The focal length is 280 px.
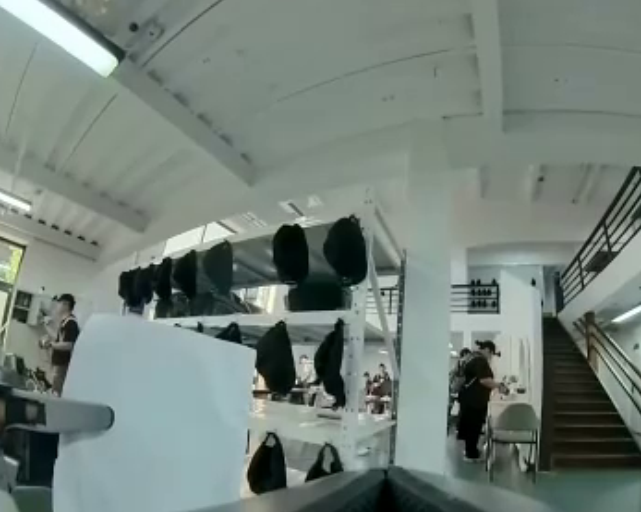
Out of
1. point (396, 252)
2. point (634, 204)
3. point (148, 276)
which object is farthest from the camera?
point (634, 204)

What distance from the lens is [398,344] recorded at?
128.1 cm

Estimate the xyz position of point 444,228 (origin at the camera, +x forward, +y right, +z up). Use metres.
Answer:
(1.403, 0.638, 0.169)

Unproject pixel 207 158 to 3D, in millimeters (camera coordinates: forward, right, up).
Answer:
(2147, -844, 745)

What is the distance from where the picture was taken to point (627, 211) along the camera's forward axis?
8.167 feet

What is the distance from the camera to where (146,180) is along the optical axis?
2.798m

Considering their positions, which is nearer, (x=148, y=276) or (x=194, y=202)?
(x=148, y=276)

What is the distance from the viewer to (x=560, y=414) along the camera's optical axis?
210.6 cm

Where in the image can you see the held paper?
(156, 413)

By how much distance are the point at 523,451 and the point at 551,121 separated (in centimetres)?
289.9

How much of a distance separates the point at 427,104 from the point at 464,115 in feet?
0.804

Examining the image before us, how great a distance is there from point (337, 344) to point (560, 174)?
638.0 cm

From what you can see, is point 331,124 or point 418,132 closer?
point 418,132

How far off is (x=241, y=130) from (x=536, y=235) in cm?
620.3

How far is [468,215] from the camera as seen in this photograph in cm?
617.9

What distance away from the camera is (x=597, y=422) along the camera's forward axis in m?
1.813

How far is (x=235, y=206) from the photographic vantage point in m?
2.583

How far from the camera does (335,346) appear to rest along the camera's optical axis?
84.6 centimetres
